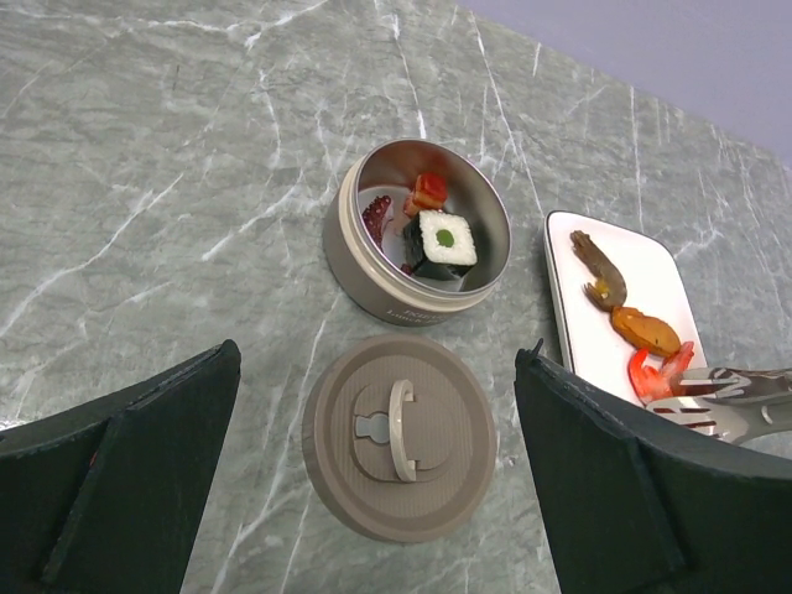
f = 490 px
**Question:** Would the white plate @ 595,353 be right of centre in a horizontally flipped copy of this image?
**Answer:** no

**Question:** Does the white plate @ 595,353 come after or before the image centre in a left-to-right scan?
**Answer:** after

